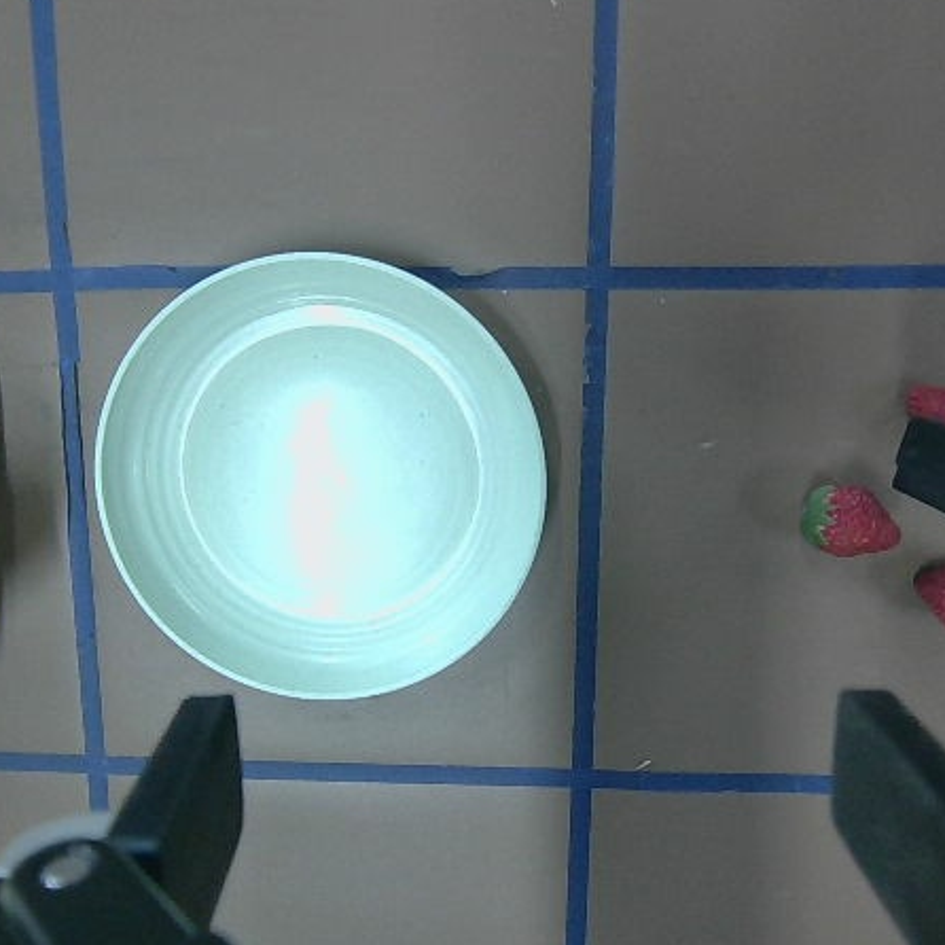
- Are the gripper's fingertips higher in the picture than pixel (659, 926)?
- Yes.
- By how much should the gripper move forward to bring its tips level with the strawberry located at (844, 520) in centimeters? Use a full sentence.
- The remaining forward travel before the fingers are even with the strawberry located at (844, 520) is 25.7 cm.
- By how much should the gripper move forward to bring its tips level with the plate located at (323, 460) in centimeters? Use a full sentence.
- The remaining forward travel before the fingers are even with the plate is 28.5 cm.
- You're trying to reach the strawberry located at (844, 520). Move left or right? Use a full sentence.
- Relative to the gripper, the strawberry located at (844, 520) is on the right.
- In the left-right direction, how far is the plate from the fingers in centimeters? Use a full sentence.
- I need to move sideways to line up with the plate, and the move is 8.1 cm left.
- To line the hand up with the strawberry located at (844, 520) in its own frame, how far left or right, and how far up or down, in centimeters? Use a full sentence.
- In gripper coordinates, pointing the fingers straight at the strawberry located at (844, 520) calls for a shift of 14.2 cm right and 3.3 cm down.
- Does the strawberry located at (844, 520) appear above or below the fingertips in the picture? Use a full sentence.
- The strawberry located at (844, 520) appears above the fingertips in the picture.
